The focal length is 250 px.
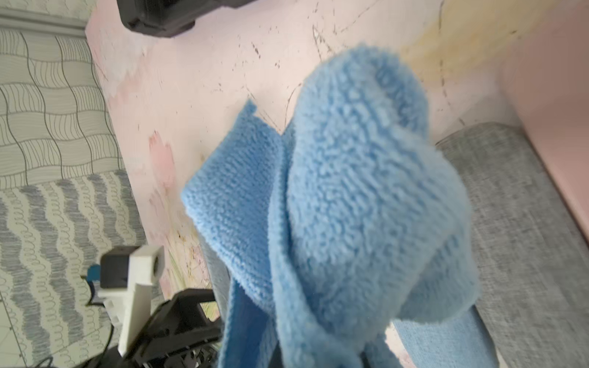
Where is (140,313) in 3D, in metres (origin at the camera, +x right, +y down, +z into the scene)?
(-0.155, 0.123, 0.267)

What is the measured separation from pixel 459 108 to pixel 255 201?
153mm

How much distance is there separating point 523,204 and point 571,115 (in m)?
0.043

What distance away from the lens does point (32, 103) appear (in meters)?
0.622

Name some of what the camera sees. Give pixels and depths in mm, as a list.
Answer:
- blue cloth [346,211]: 57 mm

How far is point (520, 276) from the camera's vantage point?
123 mm

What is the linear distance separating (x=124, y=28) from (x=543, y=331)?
0.677 metres

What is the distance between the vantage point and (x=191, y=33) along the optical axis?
0.342 meters

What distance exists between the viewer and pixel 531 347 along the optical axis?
0.417 feet

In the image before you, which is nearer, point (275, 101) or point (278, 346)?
point (278, 346)

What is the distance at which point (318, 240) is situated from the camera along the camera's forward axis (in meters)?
0.061

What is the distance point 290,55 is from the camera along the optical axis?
24.0 centimetres

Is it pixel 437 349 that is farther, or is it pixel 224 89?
pixel 224 89

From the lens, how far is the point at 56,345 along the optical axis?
0.625 metres

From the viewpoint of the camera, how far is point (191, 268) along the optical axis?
0.537 m

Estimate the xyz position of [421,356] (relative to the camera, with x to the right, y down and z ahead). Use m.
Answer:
(0.097, 0.123, 0.183)

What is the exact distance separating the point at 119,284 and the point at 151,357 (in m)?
0.072
